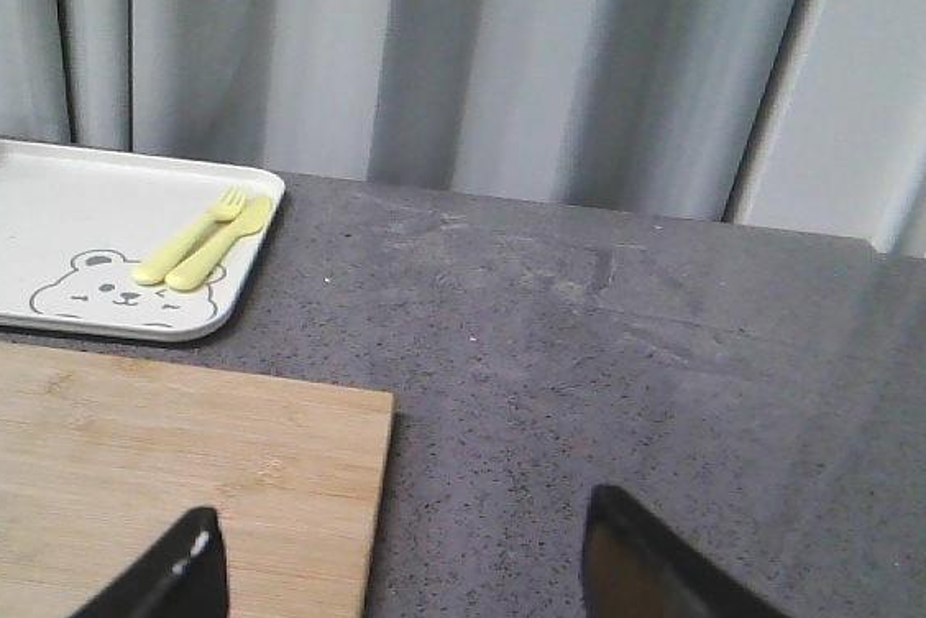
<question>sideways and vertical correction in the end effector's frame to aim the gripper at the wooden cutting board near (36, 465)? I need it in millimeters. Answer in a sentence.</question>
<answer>Go 169mm to the left and 116mm down.</answer>
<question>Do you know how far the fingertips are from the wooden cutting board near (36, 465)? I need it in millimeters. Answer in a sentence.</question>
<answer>It measures 308mm.</answer>
